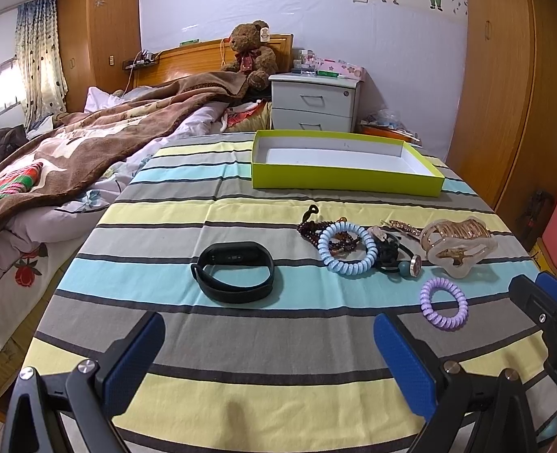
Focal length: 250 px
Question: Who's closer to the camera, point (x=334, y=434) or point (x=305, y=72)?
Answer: point (x=334, y=434)

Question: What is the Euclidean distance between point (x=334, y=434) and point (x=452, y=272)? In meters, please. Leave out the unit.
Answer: 0.185

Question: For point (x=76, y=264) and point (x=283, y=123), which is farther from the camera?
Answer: point (x=283, y=123)

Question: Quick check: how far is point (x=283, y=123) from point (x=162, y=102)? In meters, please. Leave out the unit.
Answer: 0.606

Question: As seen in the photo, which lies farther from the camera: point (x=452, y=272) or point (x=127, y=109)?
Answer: point (x=127, y=109)

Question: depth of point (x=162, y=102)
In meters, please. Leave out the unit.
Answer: 1.013

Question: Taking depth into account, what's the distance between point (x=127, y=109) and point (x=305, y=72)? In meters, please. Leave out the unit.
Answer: 0.989

